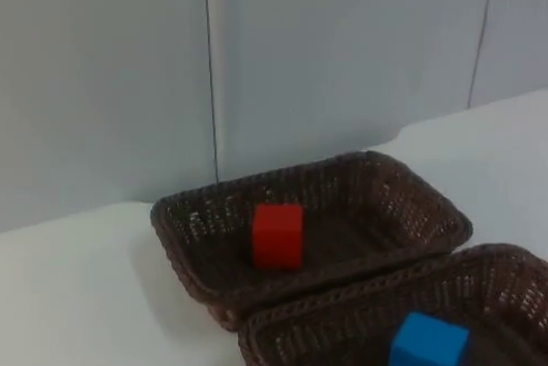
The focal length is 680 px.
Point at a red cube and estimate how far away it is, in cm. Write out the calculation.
Position in the image: (279, 234)
Edges: (277, 204), (277, 269)
Apparent size = 269 - 204 = 65 px
Real size ~ 6.8 cm
Distance = focal length * real size / apparent size = 680 * 6.8 / 65 = 71.1 cm
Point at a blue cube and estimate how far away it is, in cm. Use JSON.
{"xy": [425, 358], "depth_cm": 54.4}
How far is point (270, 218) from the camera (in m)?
0.696
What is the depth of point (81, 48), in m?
0.739
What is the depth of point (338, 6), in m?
0.830
